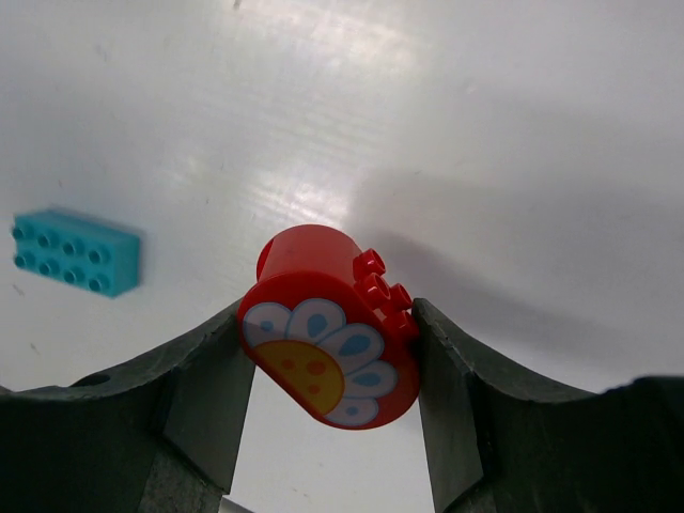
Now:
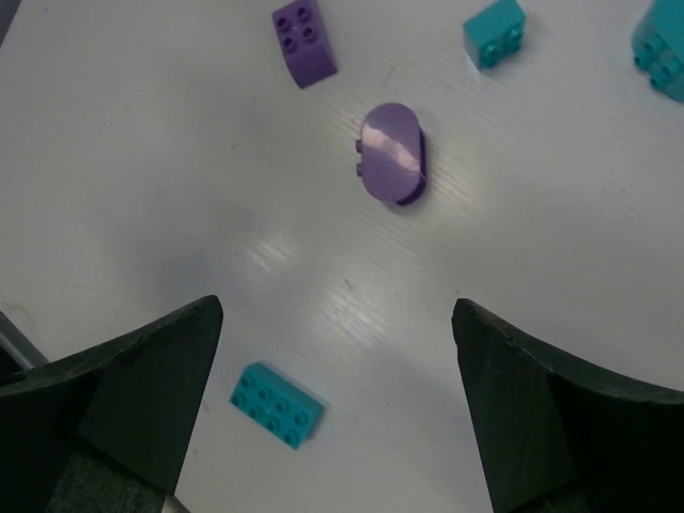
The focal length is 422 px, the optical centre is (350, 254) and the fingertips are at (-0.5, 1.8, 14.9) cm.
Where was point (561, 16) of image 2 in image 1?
out of view
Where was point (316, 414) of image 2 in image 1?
[132, 248]
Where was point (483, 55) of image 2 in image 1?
out of view
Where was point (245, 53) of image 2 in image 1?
out of view
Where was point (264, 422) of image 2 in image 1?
[61, 276]
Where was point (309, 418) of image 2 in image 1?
[112, 253]
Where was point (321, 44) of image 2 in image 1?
out of view
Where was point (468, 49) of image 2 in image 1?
out of view
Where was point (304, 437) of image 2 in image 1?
[115, 279]
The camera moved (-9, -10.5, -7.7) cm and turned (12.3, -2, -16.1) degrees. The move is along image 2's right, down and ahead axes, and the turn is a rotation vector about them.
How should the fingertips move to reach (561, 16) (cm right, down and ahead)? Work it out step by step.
Same point in image 1: out of view, so can't triangulate
Depth: about 26.3 cm
Right of the camera: about 13.4 cm
Down from the camera: about -15.0 cm
From the fingertips = (right, down, depth) - fingertips = (13.4, -15.0, 26.3) - (-0.5, 1.8, 14.9) = (13.9, -16.8, 11.4) cm
Would the fingertips close on that exact spot? no
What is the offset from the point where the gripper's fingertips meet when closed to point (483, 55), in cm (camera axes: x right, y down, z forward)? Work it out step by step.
Same point in image 1: out of view, so can't triangulate
Depth: about 25.8 cm
Right of the camera: about 8.2 cm
Down from the camera: about -12.3 cm
From the fingertips = (right, down, depth) - fingertips = (8.2, -12.3, 25.8) - (-0.5, 1.8, 14.9) = (8.7, -14.1, 10.9) cm
Would the fingertips close on that exact spot? no
